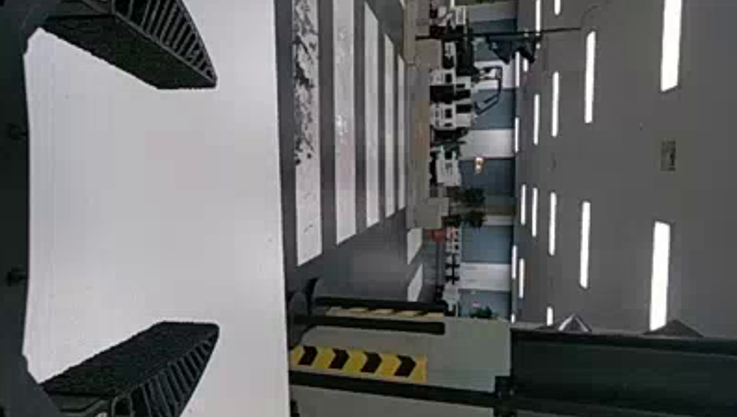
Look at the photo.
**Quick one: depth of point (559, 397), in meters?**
1.352 meters

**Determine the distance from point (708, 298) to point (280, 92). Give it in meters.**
3.250 meters

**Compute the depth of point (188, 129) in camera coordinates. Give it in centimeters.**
40.0 centimeters

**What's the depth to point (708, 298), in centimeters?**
287.7 centimeters

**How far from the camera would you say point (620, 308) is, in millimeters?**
4531 millimeters

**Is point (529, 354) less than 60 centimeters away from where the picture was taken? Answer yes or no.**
no

